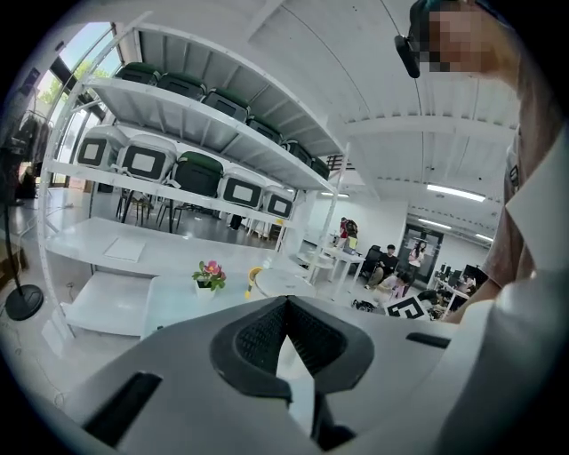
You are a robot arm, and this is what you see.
farther one between the surface at (286, 203) and the surface at (268, 241): The surface at (268, 241).
farther one between the surface at (198, 294) and the surface at (176, 241): The surface at (176, 241).
farther one between the surface at (317, 109) and the surface at (383, 219): The surface at (383, 219).
